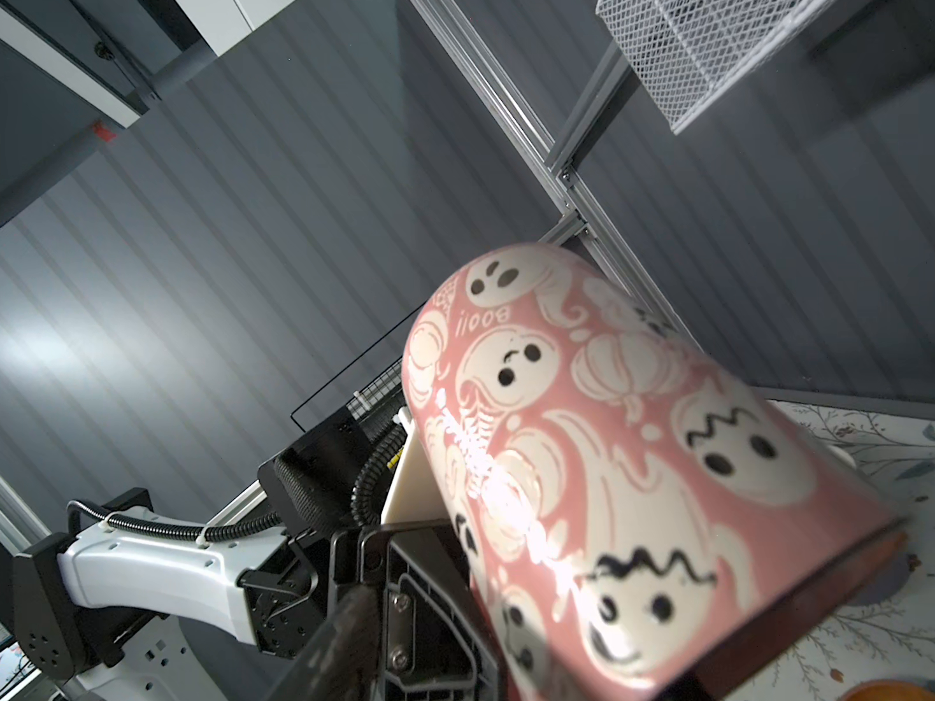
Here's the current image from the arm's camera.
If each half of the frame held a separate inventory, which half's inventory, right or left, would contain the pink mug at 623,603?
right
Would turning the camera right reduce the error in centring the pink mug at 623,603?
yes
